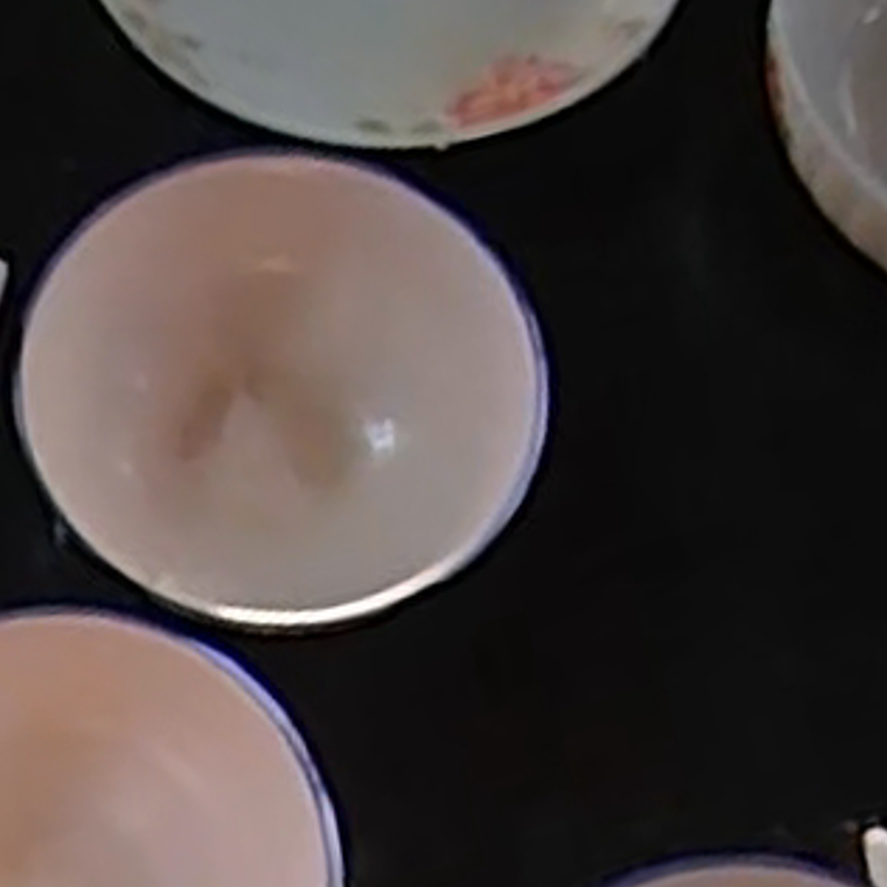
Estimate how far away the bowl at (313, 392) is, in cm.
52.1
